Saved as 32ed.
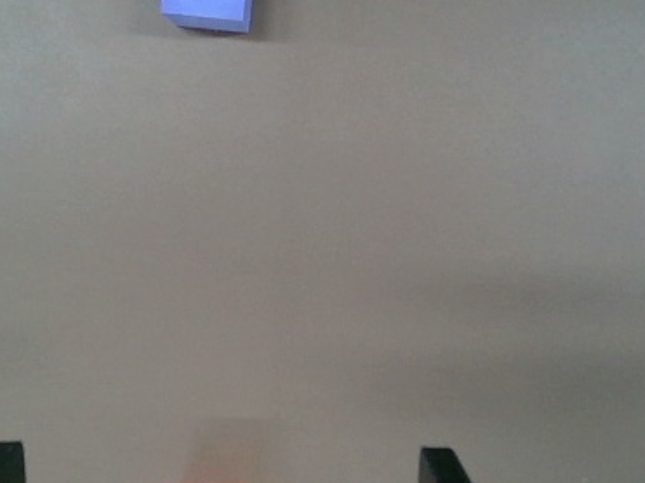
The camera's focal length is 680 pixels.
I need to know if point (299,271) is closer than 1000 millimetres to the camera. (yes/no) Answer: Yes
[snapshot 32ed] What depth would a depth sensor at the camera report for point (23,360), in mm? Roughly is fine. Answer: 560 millimetres
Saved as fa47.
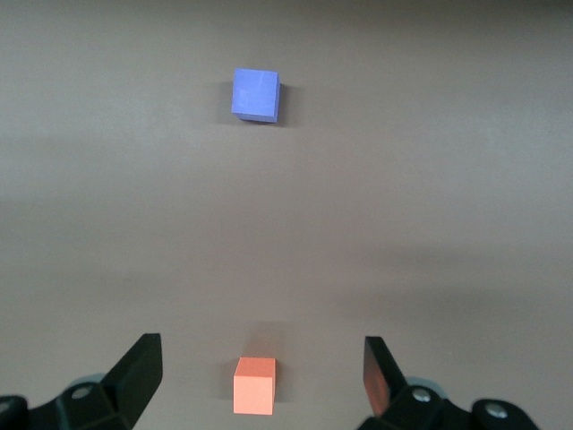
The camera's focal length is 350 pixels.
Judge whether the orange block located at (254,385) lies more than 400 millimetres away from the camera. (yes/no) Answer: Yes
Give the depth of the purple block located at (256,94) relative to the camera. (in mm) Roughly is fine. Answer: 472 millimetres
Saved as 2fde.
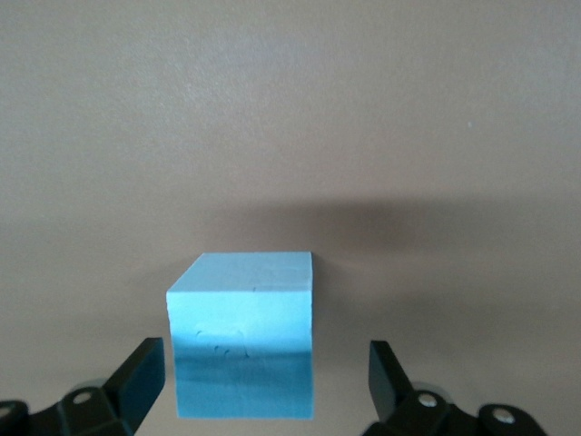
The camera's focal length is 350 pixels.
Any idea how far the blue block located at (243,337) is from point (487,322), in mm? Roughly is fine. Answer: 145 millimetres
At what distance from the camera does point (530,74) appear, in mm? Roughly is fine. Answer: 174 millimetres
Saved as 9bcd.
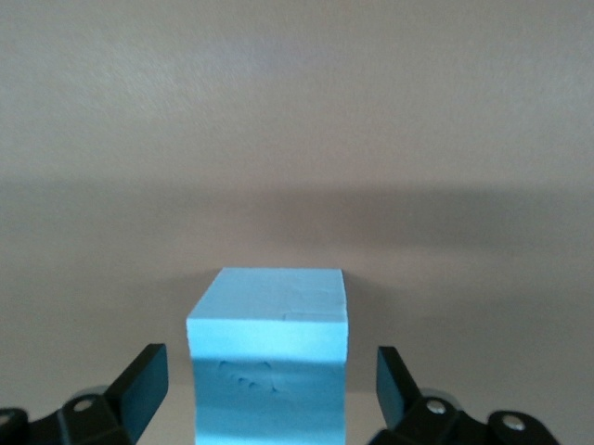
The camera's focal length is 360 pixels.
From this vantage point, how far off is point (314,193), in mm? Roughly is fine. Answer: 174 millimetres
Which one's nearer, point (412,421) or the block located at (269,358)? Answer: Point (412,421)
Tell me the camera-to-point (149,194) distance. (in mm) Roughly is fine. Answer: 178 millimetres
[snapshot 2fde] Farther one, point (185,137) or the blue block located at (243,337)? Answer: Point (185,137)
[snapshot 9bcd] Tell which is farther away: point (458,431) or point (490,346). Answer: Point (490,346)
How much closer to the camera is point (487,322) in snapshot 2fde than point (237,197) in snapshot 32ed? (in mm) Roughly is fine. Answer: 346 millimetres
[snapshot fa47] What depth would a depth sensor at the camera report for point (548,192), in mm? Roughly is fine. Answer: 538 millimetres
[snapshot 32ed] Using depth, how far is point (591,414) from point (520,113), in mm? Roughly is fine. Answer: 263 millimetres
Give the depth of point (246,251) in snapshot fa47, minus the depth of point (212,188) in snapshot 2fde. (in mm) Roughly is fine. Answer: 374 millimetres
